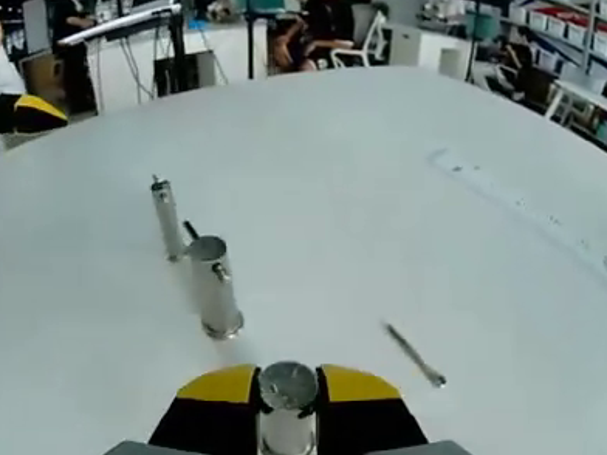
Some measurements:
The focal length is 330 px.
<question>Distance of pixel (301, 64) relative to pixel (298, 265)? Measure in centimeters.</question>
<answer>224.4</answer>
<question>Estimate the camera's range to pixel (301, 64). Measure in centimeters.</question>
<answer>214.0</answer>
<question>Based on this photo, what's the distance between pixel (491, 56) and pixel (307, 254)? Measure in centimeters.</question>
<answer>442.1</answer>
